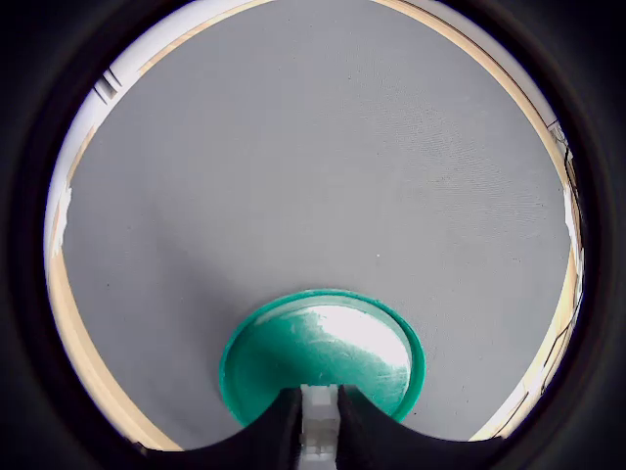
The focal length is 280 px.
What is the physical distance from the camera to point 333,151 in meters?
0.111

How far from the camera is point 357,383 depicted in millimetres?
98

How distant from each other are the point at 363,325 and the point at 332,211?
0.046 metres

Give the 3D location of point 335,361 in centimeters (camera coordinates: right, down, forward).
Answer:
(0.8, 4.6, 9.8)

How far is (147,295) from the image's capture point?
101mm

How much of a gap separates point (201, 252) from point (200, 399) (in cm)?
7.2

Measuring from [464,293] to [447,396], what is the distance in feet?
0.187

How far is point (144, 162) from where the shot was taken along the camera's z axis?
10.8 cm

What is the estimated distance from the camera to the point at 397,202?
0.360ft

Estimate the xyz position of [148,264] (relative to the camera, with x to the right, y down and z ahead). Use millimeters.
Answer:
(-77, 10, 103)

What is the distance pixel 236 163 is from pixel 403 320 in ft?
0.307

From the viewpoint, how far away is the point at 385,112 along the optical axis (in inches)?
4.53

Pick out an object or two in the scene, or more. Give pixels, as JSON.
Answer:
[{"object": "small white plastic terminal", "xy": [320, 422]}]

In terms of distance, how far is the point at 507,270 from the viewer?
10.9 centimetres

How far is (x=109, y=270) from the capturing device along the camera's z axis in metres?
0.101
